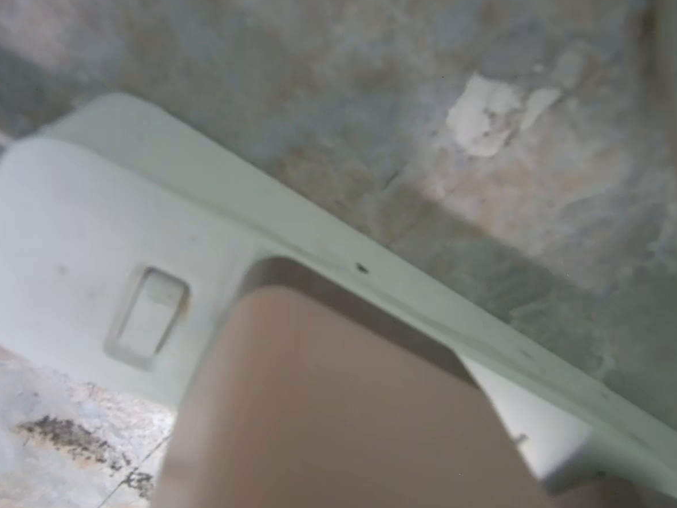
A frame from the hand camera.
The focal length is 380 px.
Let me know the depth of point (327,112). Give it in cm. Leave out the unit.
7.3
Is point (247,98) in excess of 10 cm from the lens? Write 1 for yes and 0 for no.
0
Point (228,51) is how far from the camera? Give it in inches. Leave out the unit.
2.6
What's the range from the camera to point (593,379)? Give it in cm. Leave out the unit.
10.6
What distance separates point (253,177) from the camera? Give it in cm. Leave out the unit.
7.1
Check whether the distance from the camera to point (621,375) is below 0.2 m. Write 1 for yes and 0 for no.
1
